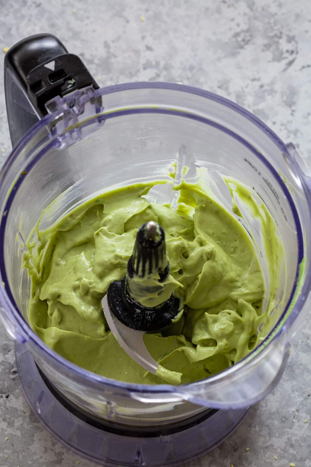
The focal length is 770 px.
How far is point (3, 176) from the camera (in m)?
0.451
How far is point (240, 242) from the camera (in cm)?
51.8
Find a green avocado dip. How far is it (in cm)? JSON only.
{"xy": [193, 279], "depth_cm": 49.6}
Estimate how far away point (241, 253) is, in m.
0.514
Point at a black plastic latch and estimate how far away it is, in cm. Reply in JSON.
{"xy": [57, 80], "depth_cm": 44.3}
